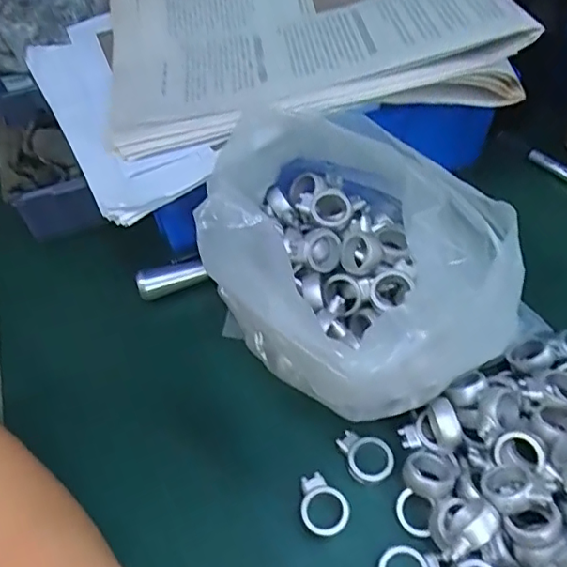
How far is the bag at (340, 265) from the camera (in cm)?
33.1
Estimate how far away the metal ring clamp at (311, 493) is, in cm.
30.4
